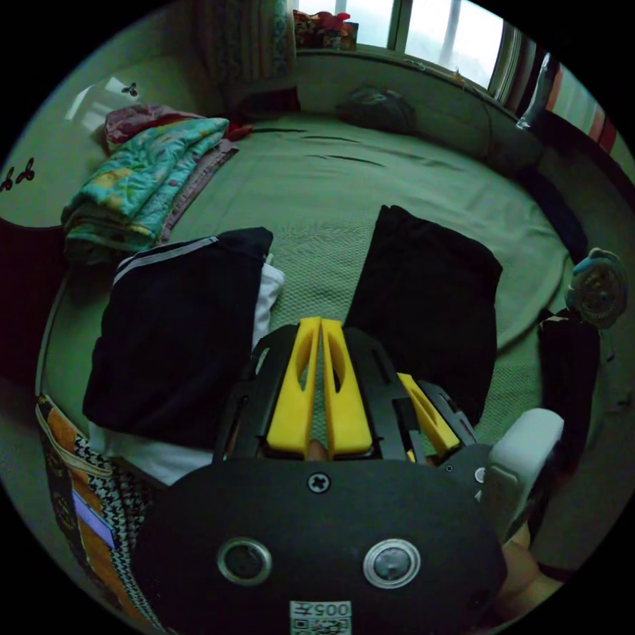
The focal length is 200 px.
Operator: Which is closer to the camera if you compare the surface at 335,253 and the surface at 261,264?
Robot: The surface at 261,264
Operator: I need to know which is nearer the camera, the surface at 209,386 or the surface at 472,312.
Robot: The surface at 209,386
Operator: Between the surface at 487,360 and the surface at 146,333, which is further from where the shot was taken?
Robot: The surface at 487,360
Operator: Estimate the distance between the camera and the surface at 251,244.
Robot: 25.0 cm
